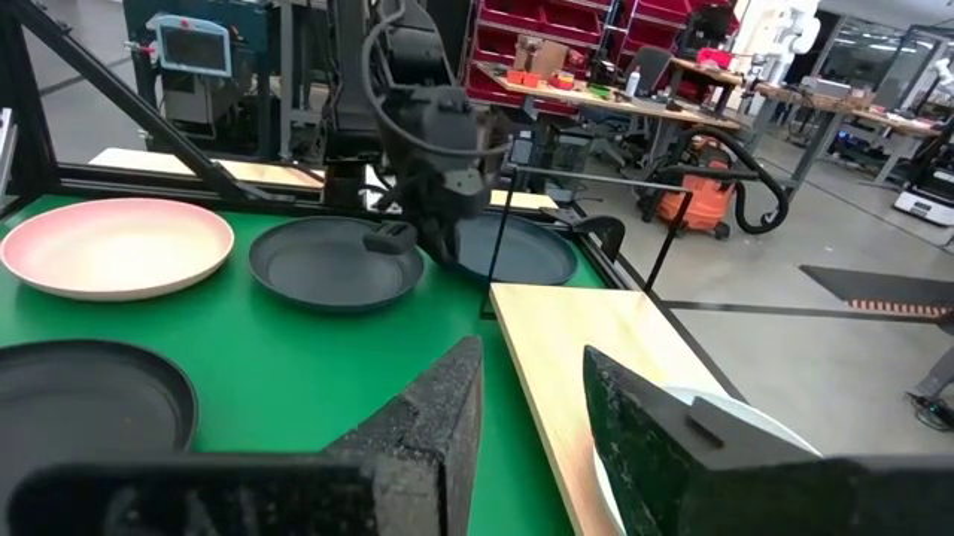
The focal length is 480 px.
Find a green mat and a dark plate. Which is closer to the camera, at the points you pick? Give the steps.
Green mat: at (298, 350), depth ≈ 44.1 cm
Dark plate: at (336, 268), depth ≈ 55.8 cm
Depths: 44.1 < 55.8
Answer: green mat
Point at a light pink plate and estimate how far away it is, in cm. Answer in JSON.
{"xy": [115, 247], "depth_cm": 50.3}
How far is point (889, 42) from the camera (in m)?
4.516
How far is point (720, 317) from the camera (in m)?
2.322
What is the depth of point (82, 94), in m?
2.947
